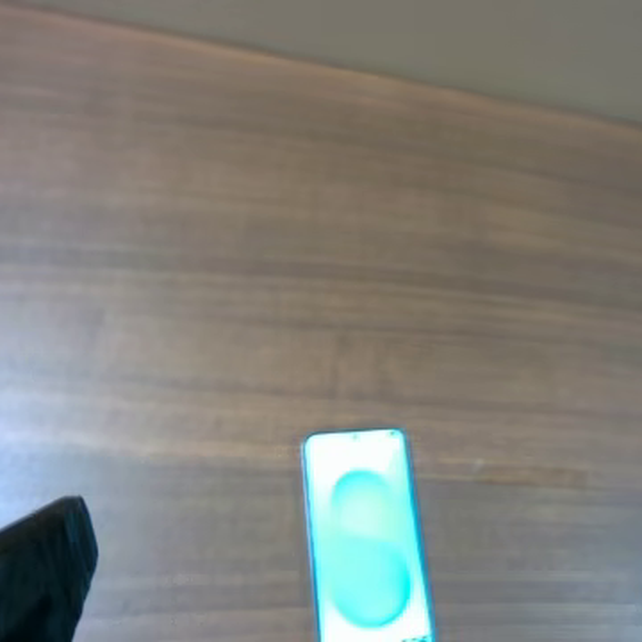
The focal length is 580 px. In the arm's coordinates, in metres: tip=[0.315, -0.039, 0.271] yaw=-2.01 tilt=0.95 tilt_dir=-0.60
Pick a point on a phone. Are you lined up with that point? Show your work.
Phone: pixel (364, 534)
Going straight down, the gripper lands at: (271, 592)
Gap right in the image ≈ 0.055 m
Gap up in the image ≈ 0.034 m
Image right, in the arm's axes = (cos(yaw), sin(yaw)) = (cos(-2.01), sin(-2.01)) = (-0.425, -0.905)
Image up, in the arm's axes = (-sin(yaw), cos(yaw)) = (0.905, -0.425)
Move = gap right × image right + gap up × image up = 0.055 × (-0.425, -0.905) + 0.034 × (0.905, -0.425) = (0.007, -0.064) m
Goal = tip + move = (0.315, -0.039) + (0.007, -0.064) = (0.322, -0.103) m
Length of the move = √(0.007² + (-0.064)²) = 0.064 m
Lined up (within 0.02 m)? 0.064 ≥ 0.02, so no
